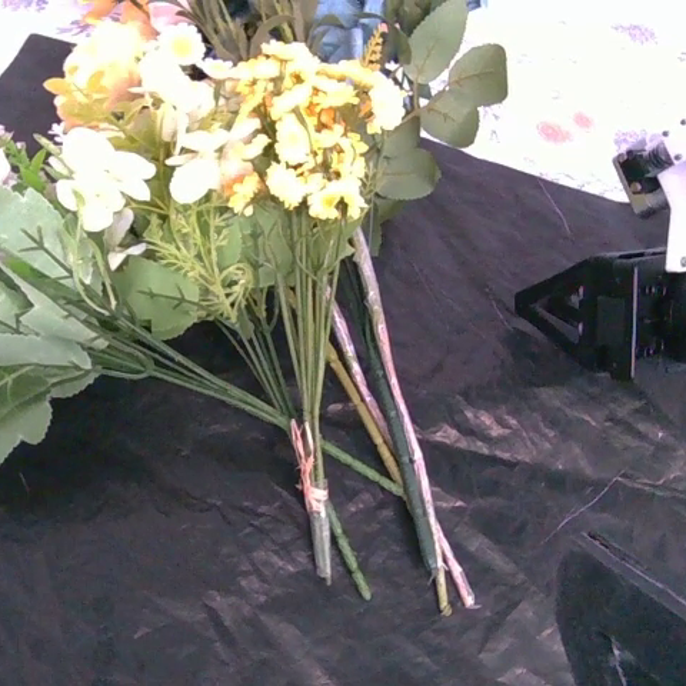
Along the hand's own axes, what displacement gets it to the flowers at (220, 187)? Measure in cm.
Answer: 2.3 centimetres left, 1.2 centimetres up and 23.4 centimetres forward
